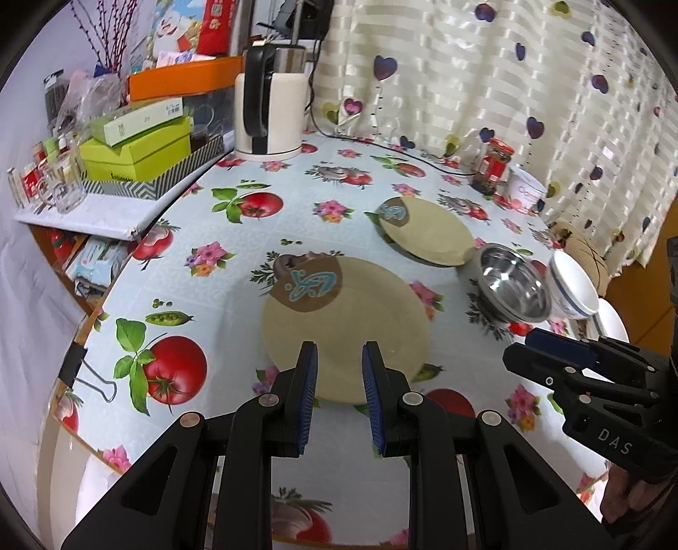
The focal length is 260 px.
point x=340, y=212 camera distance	36.2cm.
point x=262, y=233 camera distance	31.1cm.
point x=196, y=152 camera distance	39.0cm.
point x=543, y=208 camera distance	61.4cm.
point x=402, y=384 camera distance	8.7cm.
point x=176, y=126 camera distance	33.9cm.
